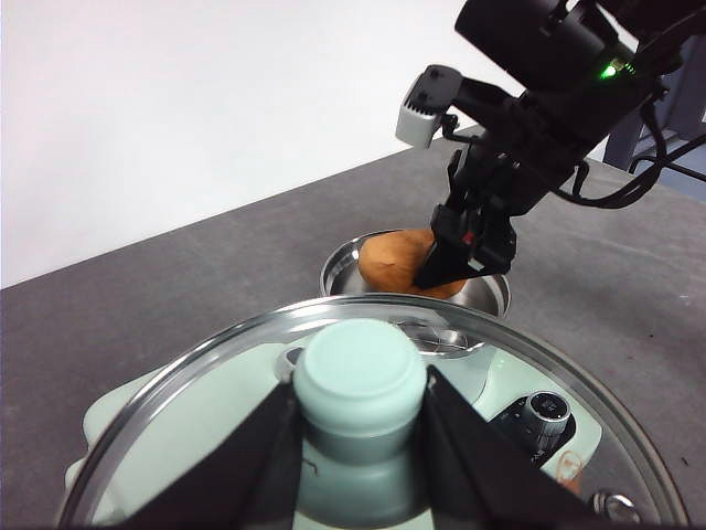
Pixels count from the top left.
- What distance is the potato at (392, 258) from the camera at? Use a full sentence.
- The distance between the camera and the potato at (392, 258) comes out to 16.0 inches.
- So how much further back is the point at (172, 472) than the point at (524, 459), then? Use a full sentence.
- The depth of the point at (172, 472) exceeds that of the point at (524, 459) by 2.5 inches.
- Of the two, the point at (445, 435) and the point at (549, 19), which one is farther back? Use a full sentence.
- Looking at the point at (445, 435) and the point at (549, 19), the one further back is the point at (549, 19).
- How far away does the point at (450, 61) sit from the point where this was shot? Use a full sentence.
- The depth of the point at (450, 61) is 36.0 inches.
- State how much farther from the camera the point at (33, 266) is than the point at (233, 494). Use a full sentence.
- From the camera, the point at (33, 266) is more distant than the point at (233, 494) by 21.6 inches.
